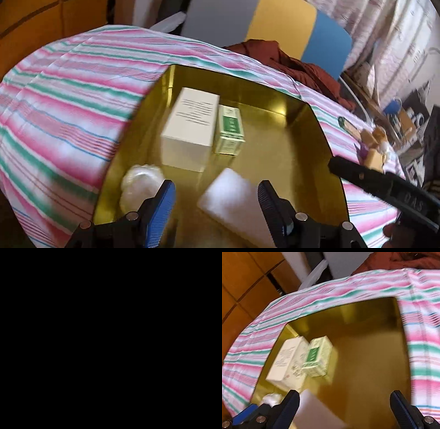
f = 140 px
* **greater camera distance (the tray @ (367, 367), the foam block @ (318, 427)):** tray
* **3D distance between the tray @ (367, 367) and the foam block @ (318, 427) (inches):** 4.6
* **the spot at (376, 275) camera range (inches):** 15.1
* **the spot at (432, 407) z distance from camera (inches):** 4.7
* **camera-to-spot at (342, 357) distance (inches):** 9.6
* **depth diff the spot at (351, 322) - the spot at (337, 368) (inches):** 2.2
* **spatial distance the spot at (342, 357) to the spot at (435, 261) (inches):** 20.4
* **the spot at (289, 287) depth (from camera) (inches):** 48.0
